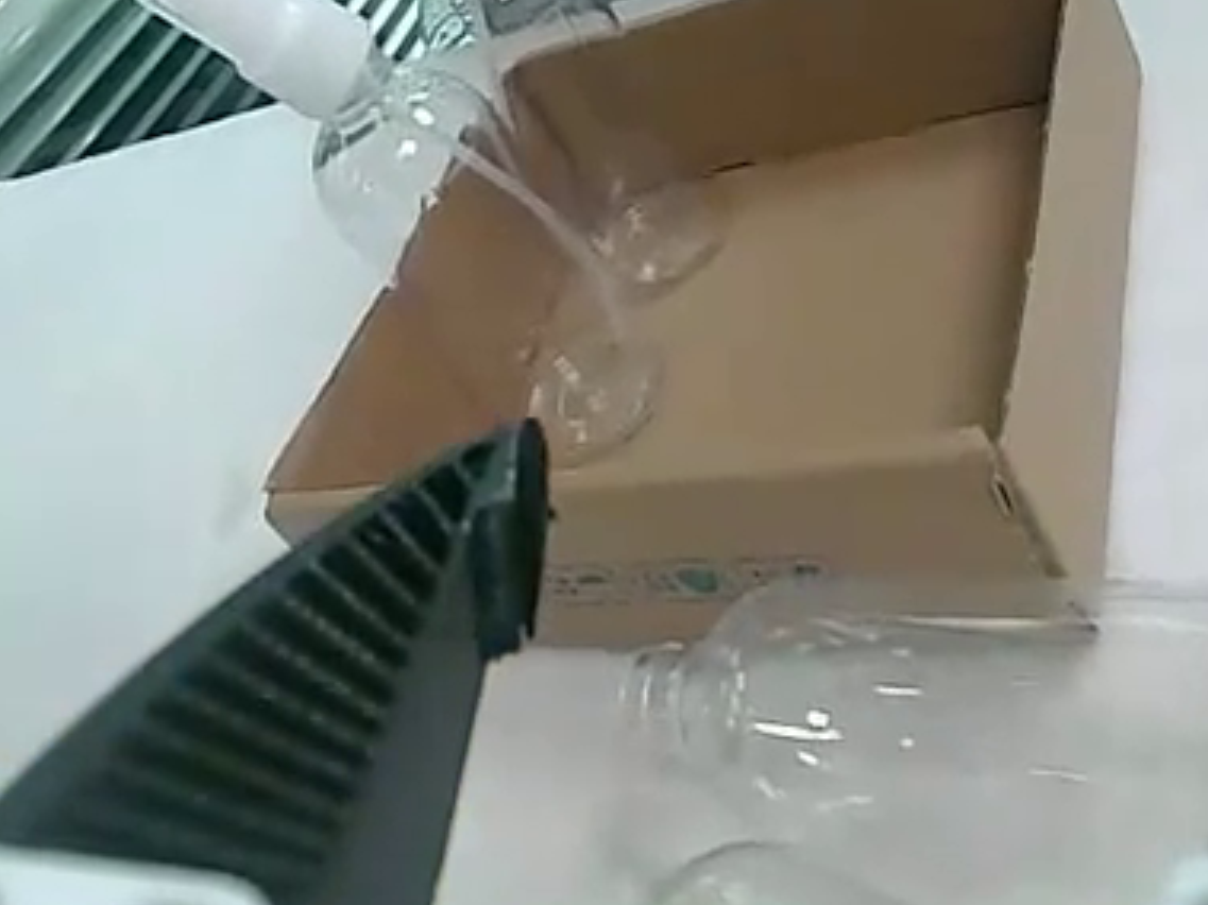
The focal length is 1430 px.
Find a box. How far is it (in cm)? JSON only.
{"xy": [903, 97], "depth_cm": 35.0}
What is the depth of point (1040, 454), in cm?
22.2
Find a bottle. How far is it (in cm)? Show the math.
Pixel: (400, 125)
Edge pixels: (348, 240), (490, 102)
Apparent size = √((490 − 348)² + (240 − 102)²) = 198 px
Real size ≈ 4.2 cm
Distance from the camera = focal length × real size ÷ apparent size = 1430 × 4.2 ÷ 198 = 30.3 cm
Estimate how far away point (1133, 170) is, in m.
0.31
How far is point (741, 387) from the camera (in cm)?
32.1
